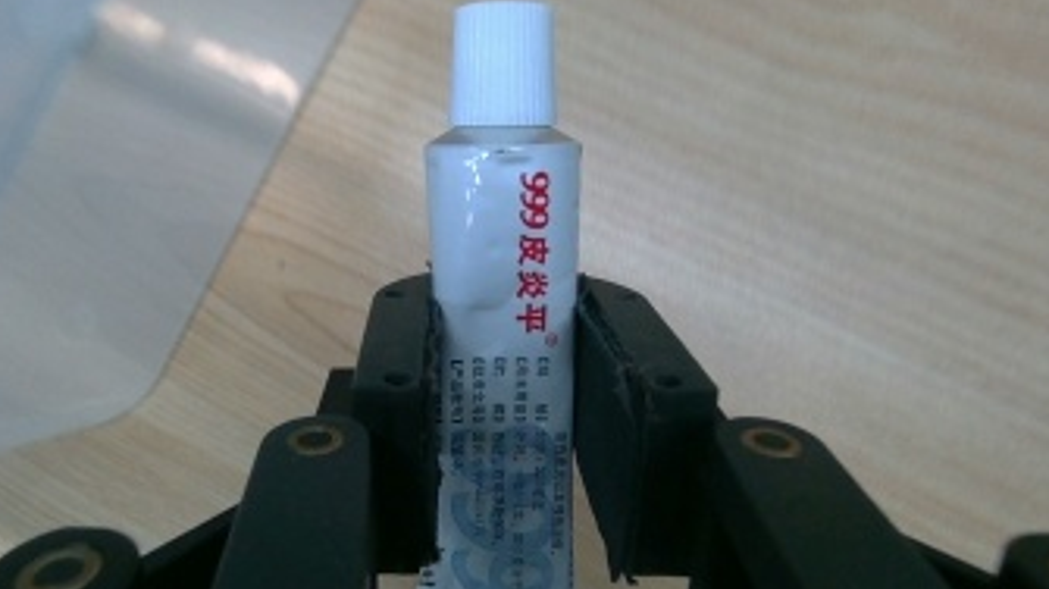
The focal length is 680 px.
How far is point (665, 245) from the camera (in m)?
0.172
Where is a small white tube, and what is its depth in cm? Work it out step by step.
Location: (505, 177)
Opposite edges: (446, 331), (572, 333)
Size in pixels = √((572 − 446)² + (333 − 331)²) = 126 px
Actual size ≈ 1.7 cm
Depth = focal length × actual size ÷ size in pixels = 680 × 1.7 ÷ 126 = 9.2 cm
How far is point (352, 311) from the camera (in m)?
0.178
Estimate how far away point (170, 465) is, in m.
0.180
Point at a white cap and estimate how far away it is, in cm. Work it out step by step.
Location: (505, 29)
Opposite edges: (502, 1), (502, 123)
Size in pixels = 123 − 1 = 122 px
Actual size ≈ 1.6 cm
Depth = focal length × actual size ÷ size in pixels = 680 × 1.6 ÷ 122 = 8.9 cm
